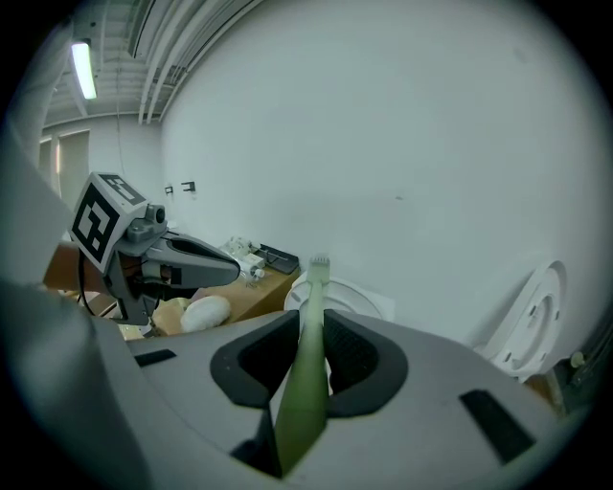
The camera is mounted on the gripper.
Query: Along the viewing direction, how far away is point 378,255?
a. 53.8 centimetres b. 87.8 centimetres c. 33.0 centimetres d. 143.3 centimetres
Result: a
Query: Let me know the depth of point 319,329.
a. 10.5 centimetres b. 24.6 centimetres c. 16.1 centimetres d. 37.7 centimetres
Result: a
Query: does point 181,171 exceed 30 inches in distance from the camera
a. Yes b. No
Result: a
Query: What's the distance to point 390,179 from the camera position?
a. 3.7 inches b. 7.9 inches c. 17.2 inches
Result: c
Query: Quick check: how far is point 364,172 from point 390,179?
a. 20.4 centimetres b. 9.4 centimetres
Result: b
